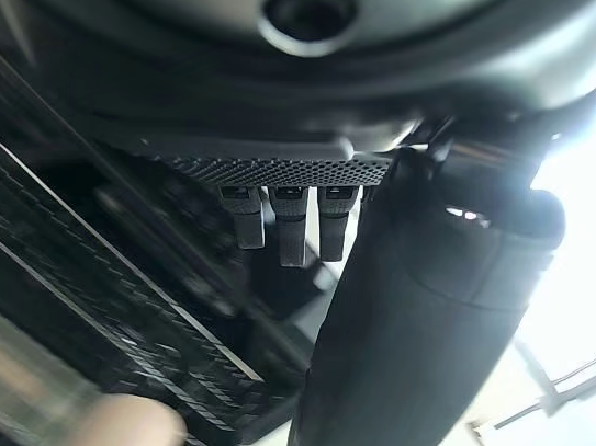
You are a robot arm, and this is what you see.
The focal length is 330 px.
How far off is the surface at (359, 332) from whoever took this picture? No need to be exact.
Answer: around 0.08 metres
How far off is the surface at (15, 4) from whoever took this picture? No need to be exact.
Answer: around 0.05 metres
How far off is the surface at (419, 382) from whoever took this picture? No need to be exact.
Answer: around 0.07 metres
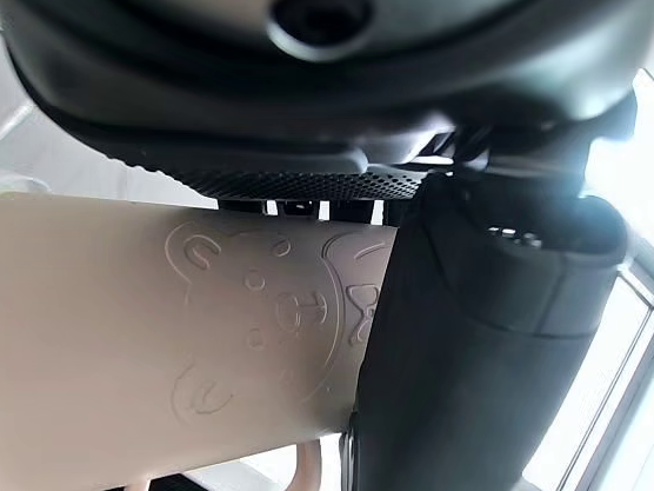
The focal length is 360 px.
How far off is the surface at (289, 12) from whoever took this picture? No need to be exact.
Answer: around 0.05 metres
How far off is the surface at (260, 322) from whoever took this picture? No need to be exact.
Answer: around 0.10 metres
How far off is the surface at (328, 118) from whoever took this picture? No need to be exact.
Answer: around 0.06 metres
